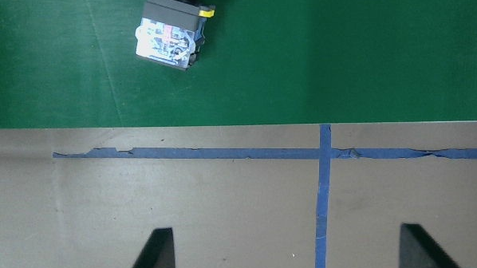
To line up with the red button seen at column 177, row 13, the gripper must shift left.
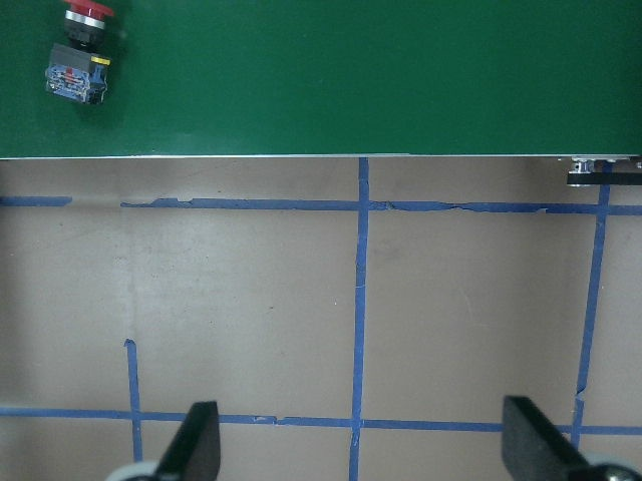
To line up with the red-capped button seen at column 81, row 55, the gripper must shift left.
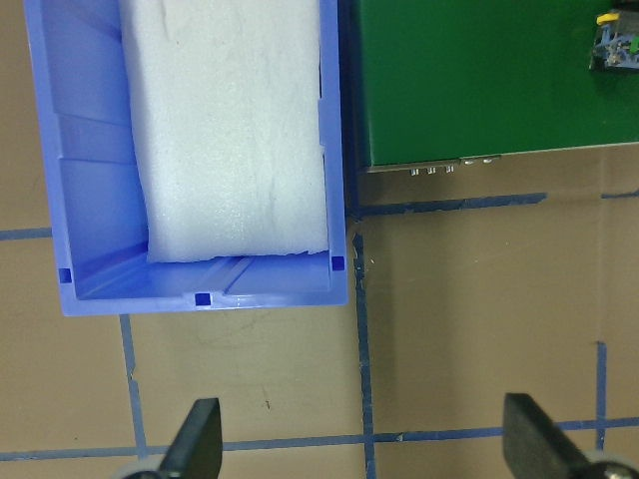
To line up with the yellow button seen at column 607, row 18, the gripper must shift right.
